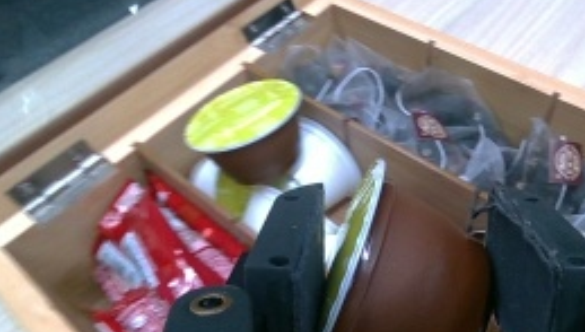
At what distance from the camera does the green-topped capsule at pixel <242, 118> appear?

about 21.6 cm

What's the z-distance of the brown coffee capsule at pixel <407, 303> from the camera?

about 8.1 cm

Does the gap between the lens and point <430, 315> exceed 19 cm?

no

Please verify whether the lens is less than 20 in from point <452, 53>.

yes

